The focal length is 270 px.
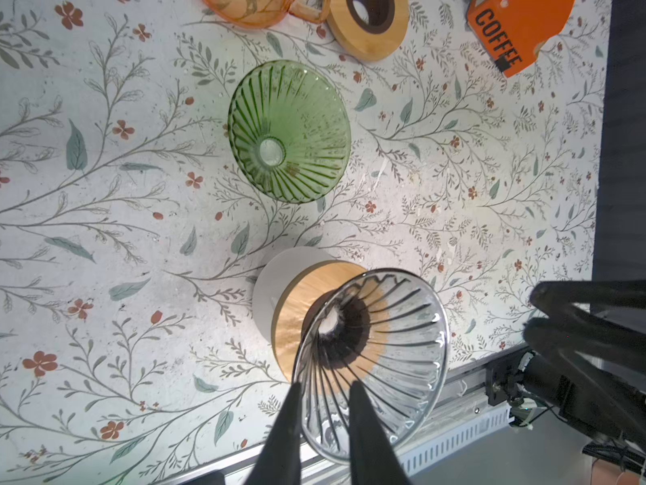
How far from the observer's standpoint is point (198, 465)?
0.272m

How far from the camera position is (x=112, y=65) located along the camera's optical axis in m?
0.219

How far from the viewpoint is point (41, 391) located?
0.713 ft

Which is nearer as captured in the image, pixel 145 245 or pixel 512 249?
pixel 145 245

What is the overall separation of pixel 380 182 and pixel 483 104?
21.0 cm

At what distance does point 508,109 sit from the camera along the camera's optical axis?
1.372 feet

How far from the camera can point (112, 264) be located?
0.754 ft

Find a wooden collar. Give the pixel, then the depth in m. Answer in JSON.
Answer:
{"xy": [306, 302], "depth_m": 0.199}

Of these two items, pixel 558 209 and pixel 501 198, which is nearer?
pixel 501 198

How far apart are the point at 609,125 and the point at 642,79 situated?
82 mm

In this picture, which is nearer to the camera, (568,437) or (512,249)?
(512,249)

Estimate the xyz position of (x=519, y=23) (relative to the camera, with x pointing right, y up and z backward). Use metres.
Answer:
(0.248, 0.258, -0.341)

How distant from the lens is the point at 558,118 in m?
0.472

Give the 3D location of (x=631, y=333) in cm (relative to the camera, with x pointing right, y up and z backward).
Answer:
(12.4, -3.4, -10.8)

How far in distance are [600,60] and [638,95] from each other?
0.123 metres

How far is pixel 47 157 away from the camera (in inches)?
8.19

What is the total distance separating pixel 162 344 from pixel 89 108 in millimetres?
193

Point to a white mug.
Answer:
(269, 285)

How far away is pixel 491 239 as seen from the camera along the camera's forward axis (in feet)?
1.399
